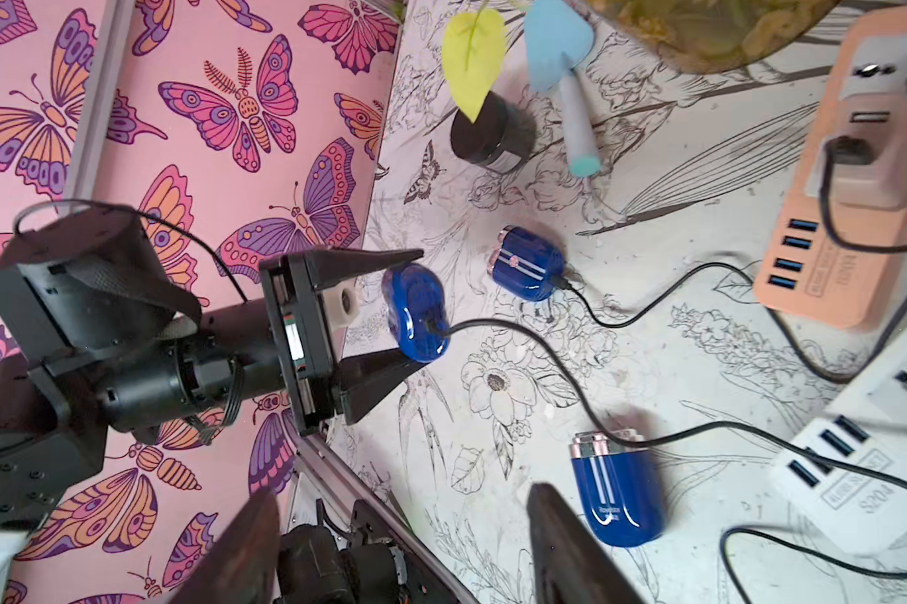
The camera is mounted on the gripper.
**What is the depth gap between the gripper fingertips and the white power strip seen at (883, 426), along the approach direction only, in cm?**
Approximately 9.5 cm

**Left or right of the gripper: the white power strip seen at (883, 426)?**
Right

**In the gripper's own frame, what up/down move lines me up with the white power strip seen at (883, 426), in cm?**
7.4 cm down

